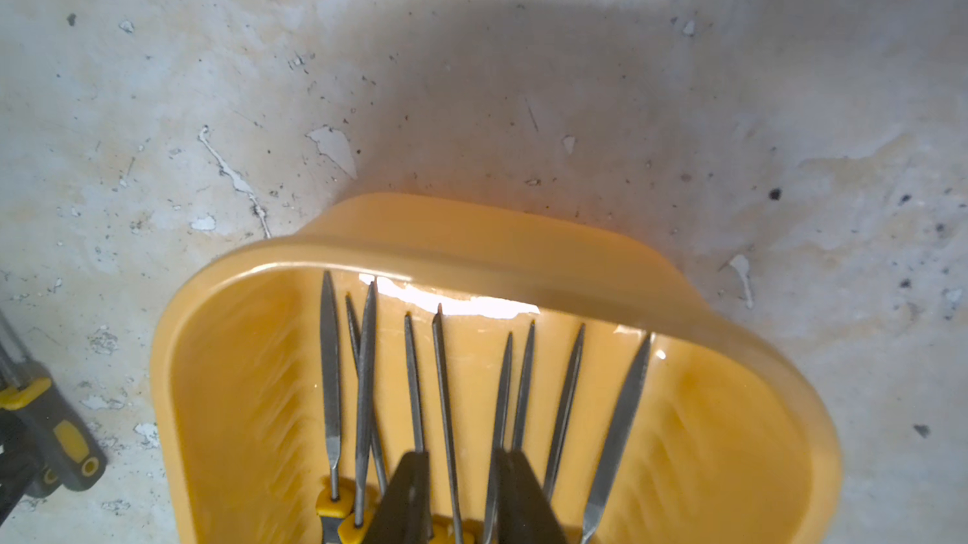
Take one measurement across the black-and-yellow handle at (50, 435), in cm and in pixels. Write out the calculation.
Actual span ≈ 6.1 cm
Opposite edges: (11, 386), (90, 487)
Span in the image = sqrt((90 - 11)^2 + (487 - 386)^2) = 128 px
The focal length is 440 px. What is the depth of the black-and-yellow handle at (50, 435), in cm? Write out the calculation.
Distance from the camera = focal length * actual span / span in the image = 440 * 6.1 / 128 = 21.0 cm
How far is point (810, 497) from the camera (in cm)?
9.5
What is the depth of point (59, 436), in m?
0.216
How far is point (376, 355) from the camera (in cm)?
17.8
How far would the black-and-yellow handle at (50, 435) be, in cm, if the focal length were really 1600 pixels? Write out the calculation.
Distance from the camera = focal length * actual span / span in the image = 1600 * 6.1 / 128 = 76.2 cm
